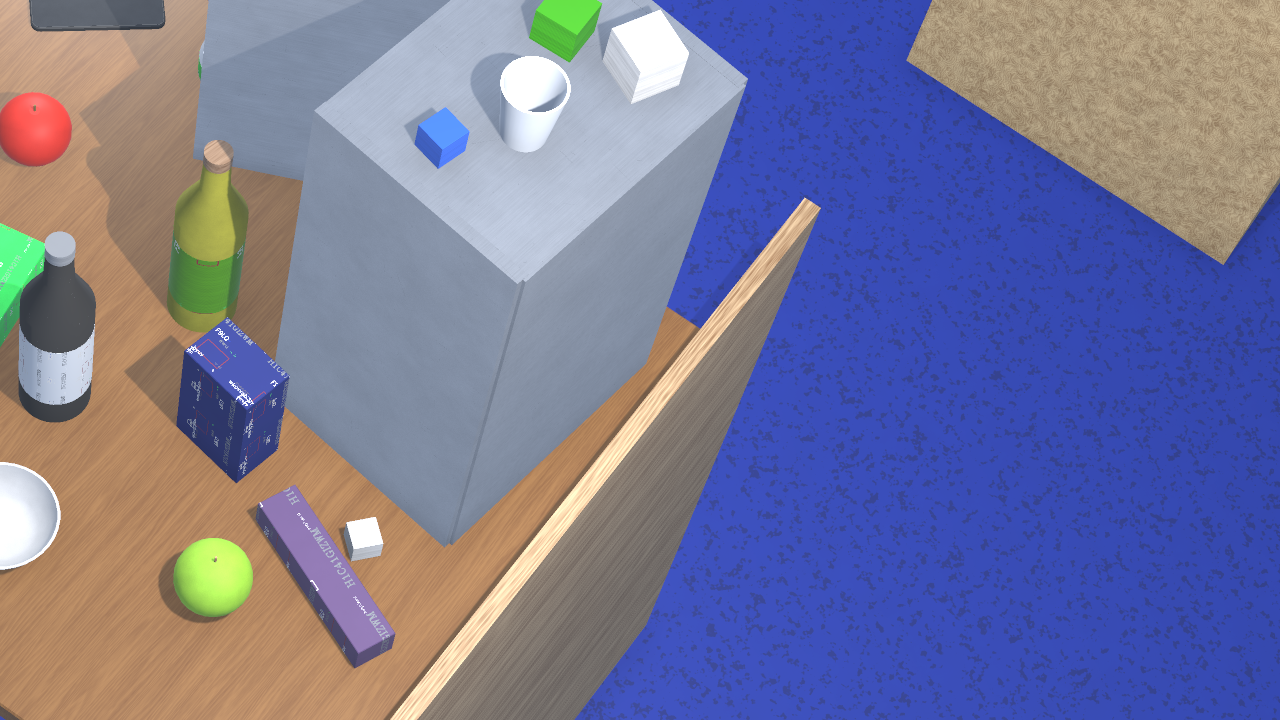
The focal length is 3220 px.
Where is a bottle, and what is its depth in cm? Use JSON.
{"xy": [208, 245], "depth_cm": 333.6}
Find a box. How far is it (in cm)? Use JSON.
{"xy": [325, 576], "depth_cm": 333.2}
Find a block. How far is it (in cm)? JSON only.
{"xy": [645, 56], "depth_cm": 302.8}
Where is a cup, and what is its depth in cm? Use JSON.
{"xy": [531, 101], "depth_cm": 302.2}
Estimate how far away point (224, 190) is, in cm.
329.2
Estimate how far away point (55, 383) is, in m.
3.334
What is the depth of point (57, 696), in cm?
325.8
